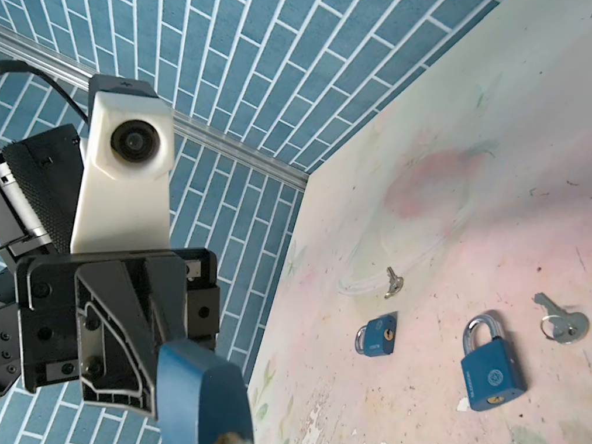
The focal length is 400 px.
to get centred horizontally in the frame, the padlock @ [493, 375] needs to go left.
The small key @ [567, 323] is offset from the padlock @ [493, 375], in the camera's directions, by 3 centimetres right, 4 centimetres up and 2 centimetres back.
